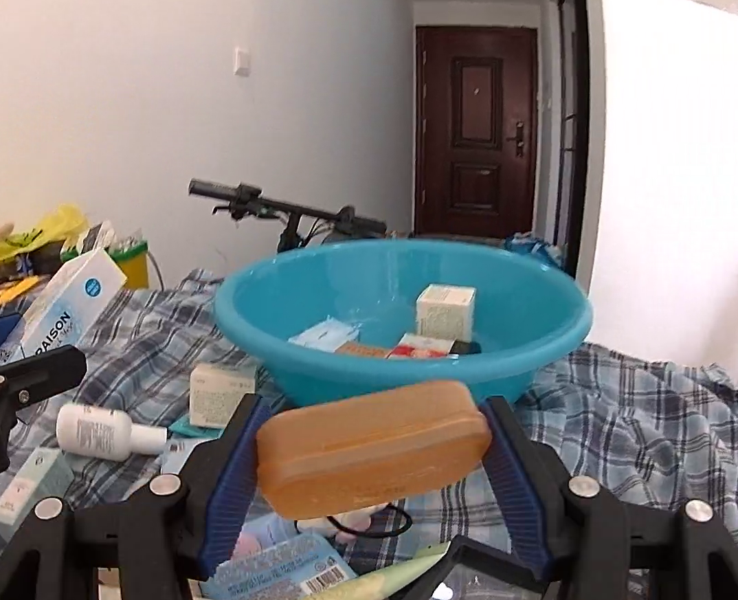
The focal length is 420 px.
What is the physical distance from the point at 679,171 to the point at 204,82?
166.1cm

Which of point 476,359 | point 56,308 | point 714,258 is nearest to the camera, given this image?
point 56,308

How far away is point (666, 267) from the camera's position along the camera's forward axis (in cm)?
130.6

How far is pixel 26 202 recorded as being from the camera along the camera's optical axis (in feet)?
2.165

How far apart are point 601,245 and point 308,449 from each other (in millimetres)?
1560

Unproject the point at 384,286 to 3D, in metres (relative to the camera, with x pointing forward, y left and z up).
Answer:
(0.539, -0.020, 0.017)

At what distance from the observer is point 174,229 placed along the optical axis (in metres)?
1.148

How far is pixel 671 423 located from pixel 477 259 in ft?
0.972

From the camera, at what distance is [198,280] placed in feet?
2.149

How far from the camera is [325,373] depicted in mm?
246

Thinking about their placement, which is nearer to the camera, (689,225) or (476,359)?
(476,359)

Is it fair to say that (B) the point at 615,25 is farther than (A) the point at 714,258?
No

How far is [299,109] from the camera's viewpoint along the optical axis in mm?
1766

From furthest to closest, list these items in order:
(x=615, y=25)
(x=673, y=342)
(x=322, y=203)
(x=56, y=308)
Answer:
(x=322, y=203)
(x=673, y=342)
(x=615, y=25)
(x=56, y=308)

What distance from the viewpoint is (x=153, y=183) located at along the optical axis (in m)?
1.037

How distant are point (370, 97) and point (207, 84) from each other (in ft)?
5.598

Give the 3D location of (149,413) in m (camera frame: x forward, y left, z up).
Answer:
(0.343, 0.202, -0.105)

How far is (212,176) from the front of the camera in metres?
1.283

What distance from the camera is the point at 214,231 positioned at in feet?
4.391

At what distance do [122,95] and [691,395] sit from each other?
1259mm

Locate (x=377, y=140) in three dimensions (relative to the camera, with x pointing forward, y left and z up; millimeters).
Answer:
(2928, -63, 1158)

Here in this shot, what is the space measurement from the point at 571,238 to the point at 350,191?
1.399 meters

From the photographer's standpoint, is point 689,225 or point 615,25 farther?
point 689,225
